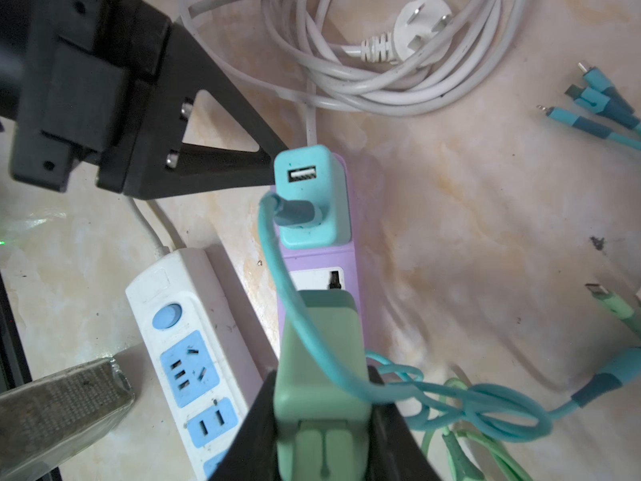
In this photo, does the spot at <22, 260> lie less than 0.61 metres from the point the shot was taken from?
Yes
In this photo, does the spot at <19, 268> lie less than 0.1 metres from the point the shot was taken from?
No
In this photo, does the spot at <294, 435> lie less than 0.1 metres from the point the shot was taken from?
Yes
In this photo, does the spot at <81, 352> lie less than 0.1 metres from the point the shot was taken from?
No
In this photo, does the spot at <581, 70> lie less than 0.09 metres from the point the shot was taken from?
No
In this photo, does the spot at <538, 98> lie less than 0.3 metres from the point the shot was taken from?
Yes
